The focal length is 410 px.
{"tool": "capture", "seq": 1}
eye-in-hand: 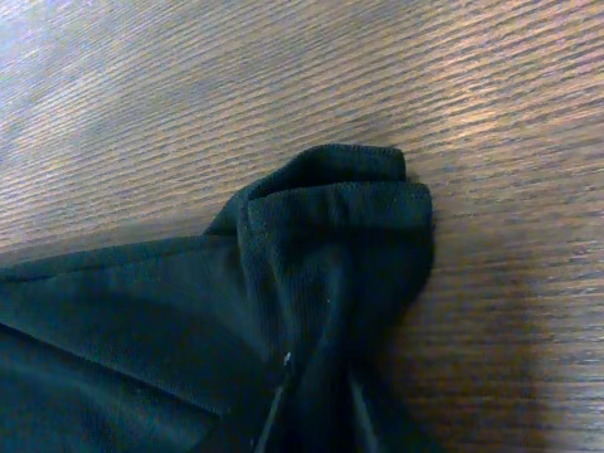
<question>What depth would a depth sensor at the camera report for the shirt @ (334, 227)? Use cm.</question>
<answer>10.2 cm</answer>
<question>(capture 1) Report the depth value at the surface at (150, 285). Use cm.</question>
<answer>13.0 cm</answer>
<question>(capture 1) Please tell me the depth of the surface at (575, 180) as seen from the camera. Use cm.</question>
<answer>8.4 cm</answer>
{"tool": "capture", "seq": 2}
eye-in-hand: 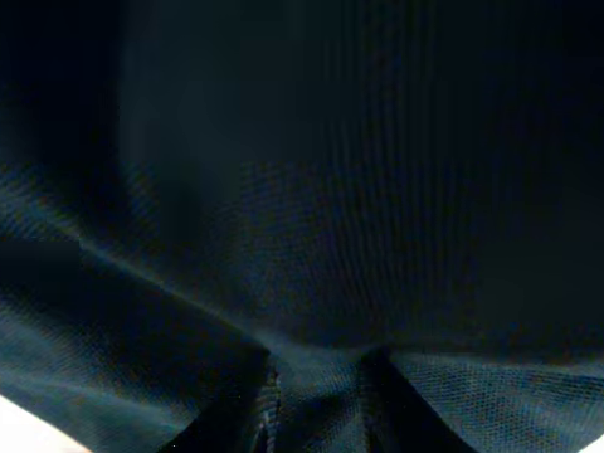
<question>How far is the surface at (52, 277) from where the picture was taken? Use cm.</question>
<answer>10.9 cm</answer>
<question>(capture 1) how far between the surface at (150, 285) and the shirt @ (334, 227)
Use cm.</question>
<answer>6.5 cm</answer>
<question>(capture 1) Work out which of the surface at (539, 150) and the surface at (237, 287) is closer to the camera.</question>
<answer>the surface at (539, 150)</answer>
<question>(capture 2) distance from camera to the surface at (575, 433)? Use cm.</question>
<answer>10.6 cm</answer>
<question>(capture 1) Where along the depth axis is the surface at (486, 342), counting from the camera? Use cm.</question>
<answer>8.8 cm</answer>
